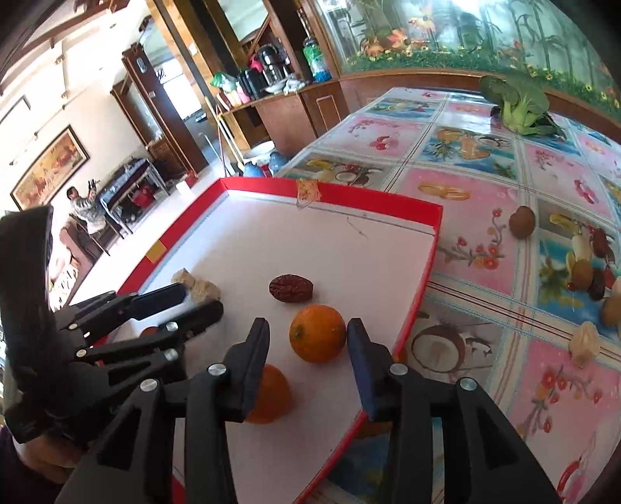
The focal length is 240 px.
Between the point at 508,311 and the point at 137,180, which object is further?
the point at 137,180

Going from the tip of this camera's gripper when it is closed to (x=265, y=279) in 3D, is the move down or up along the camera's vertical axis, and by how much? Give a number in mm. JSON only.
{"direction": "up", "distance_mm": 23}

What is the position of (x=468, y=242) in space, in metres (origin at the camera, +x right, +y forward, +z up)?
(0.121, 0.151, 0.015)

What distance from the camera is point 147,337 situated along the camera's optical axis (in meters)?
0.107

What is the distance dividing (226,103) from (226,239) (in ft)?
5.985

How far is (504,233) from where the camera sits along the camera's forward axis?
0.141 m

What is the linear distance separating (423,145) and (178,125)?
11.739 feet

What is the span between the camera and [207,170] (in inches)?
118.90

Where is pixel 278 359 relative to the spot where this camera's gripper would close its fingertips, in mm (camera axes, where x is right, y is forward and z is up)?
(-19, 7, -23)

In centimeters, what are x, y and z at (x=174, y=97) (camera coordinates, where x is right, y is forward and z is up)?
(-253.9, 321.0, 314.6)

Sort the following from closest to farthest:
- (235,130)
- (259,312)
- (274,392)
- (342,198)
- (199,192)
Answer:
1. (274,392)
2. (259,312)
3. (342,198)
4. (235,130)
5. (199,192)

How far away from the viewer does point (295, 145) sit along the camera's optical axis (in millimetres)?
1477

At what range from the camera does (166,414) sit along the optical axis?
0.056 metres

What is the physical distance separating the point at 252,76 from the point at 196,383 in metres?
1.710

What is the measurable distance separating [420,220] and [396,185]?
74mm

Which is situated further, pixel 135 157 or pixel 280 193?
pixel 135 157

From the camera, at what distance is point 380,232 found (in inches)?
6.99

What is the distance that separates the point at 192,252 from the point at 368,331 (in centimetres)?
19.8

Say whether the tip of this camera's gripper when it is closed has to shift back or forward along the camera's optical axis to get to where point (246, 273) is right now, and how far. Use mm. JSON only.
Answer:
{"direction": "forward", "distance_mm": 63}

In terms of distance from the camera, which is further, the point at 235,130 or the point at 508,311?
the point at 235,130

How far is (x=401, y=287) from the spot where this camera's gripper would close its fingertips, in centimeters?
6.4

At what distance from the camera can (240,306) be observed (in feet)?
0.563

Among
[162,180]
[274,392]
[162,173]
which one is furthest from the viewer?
[162,173]

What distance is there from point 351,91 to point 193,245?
131.6 cm

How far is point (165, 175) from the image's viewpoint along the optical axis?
332.4cm

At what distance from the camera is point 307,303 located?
15.7 cm

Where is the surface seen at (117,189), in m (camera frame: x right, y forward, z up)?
(-2.643, 2.416, 1.010)
